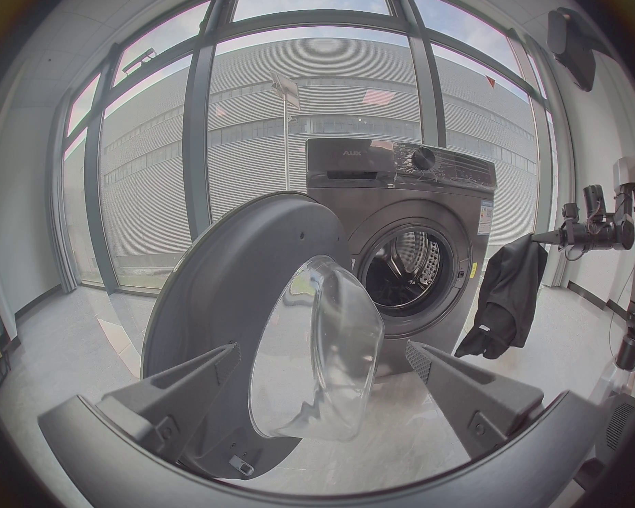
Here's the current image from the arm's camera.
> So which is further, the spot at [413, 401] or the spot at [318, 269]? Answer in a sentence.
Of the two, the spot at [413, 401] and the spot at [318, 269], the farther is the spot at [413, 401].
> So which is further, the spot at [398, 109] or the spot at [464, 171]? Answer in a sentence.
Of the two, the spot at [398, 109] and the spot at [464, 171], the farther is the spot at [398, 109].
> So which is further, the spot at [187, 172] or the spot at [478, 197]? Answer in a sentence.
Of the two, the spot at [187, 172] and the spot at [478, 197], the farther is the spot at [187, 172].
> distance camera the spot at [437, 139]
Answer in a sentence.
From the viewpoint of this photo, the spot at [437, 139] is 31.5 in away.
